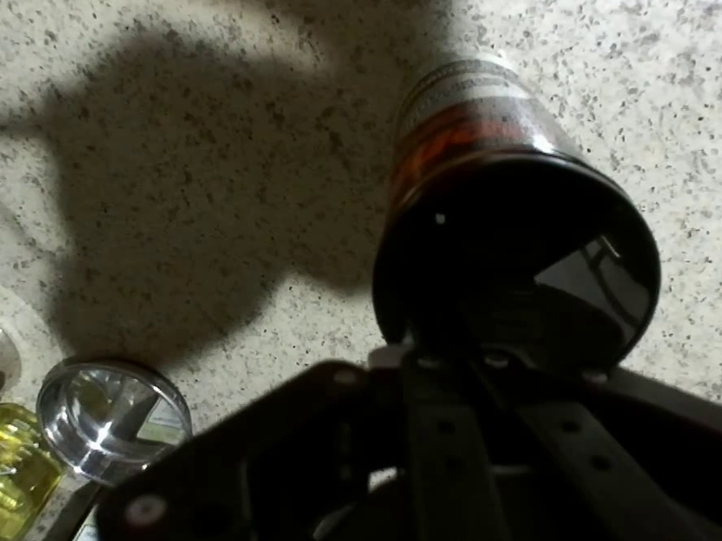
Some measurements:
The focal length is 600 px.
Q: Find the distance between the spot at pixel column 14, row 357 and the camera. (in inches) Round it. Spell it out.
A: nineteen inches
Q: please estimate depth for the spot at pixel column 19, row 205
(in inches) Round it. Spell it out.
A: sixteen inches
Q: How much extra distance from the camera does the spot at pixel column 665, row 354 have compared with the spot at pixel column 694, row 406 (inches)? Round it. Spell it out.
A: twelve inches
